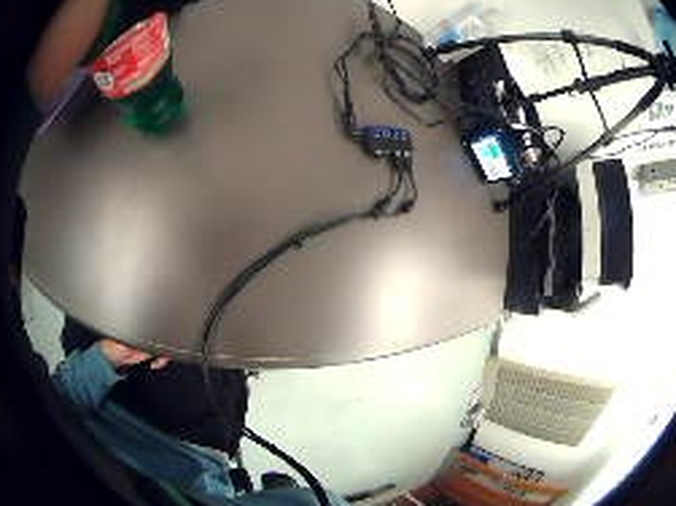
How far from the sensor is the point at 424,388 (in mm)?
1356

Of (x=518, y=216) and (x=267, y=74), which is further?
(x=518, y=216)

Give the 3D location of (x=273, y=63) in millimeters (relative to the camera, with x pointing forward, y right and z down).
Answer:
(198, -99, -255)

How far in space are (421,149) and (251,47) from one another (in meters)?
0.32

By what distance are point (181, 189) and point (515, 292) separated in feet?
2.18

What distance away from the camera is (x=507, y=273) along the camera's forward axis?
16.07 inches

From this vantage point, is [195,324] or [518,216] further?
[518,216]

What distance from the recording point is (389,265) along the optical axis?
278 millimetres

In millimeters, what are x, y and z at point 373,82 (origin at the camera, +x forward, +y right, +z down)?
(267, 54, -290)

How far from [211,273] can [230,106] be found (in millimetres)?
193

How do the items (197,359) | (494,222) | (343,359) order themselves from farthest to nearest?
(494,222) > (343,359) > (197,359)

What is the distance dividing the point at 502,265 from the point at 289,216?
0.48 metres

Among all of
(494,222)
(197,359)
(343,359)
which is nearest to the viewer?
(197,359)

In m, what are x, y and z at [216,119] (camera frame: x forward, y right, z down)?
(0.184, -0.146, -0.147)

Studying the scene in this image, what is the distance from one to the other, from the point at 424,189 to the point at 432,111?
0.596ft

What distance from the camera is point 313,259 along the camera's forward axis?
24.1 cm

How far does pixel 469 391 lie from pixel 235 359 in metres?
2.16

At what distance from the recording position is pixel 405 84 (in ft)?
0.88

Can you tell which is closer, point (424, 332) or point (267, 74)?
point (267, 74)

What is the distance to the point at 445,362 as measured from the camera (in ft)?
4.52

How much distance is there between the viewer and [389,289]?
27.8 cm

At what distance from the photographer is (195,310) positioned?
18.8 cm

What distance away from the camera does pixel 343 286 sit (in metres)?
0.26
